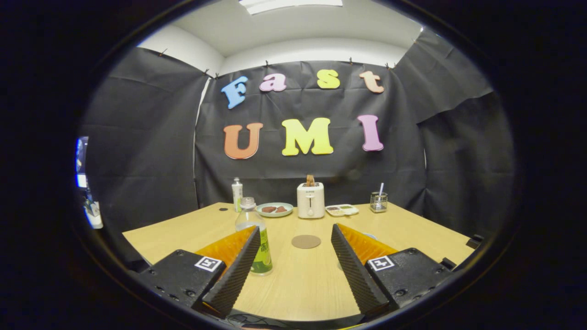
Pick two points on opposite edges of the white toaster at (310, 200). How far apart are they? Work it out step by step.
True size ≈ 12.1 cm
Edge pixels: (297, 201), (324, 200)
Size in pixels = sqrt((324 - 297)^2 + (201 - 200)^2) = 27 px
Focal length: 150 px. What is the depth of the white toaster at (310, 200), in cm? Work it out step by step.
Depth = focal length * true size / size in pixels = 150 * 12.1 / 27 = 67.2 cm
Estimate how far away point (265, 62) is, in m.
1.05
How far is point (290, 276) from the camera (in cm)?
23.3
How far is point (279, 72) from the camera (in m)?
1.04
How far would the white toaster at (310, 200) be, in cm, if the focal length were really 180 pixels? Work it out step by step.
Depth = focal length * true size / size in pixels = 180 * 12.1 / 27 = 80.7 cm
